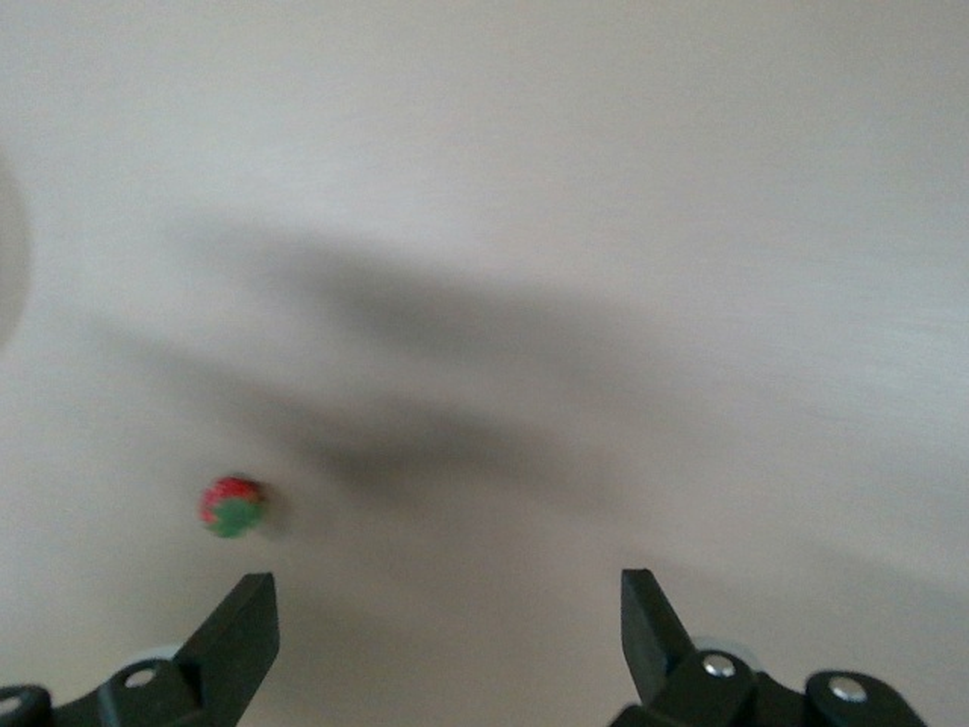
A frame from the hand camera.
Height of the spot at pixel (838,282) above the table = 0.000 m
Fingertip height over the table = 0.126 m
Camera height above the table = 0.275 m
